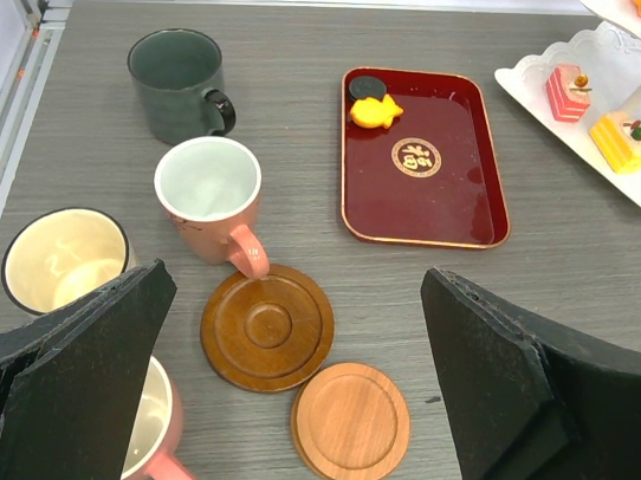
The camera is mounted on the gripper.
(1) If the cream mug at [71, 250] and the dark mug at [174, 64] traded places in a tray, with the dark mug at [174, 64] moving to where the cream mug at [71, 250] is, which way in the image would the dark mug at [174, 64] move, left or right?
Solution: Left
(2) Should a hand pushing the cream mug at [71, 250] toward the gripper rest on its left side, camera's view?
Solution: Yes
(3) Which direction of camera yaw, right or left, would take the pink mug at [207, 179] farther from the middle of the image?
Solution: Right
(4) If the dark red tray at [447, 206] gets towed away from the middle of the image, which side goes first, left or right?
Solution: Right
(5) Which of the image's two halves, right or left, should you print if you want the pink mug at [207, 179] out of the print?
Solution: Right
